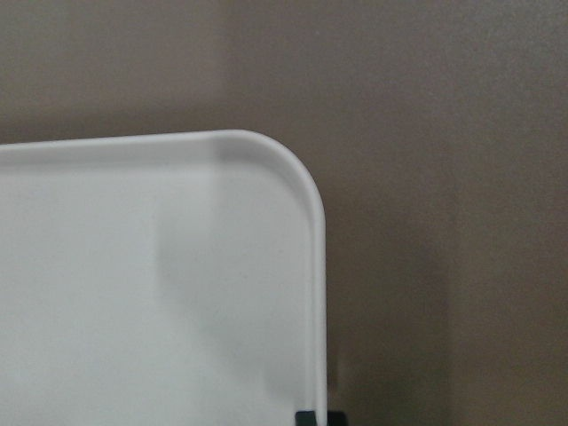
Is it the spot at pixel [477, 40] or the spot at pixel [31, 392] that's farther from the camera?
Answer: The spot at pixel [31, 392]
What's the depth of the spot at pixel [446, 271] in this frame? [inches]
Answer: Roughly 6.3 in
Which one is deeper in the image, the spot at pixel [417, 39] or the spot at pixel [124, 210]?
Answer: The spot at pixel [124, 210]
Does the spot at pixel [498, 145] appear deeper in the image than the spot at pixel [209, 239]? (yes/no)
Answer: No
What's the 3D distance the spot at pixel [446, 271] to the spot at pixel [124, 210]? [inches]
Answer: Roughly 5.5 in
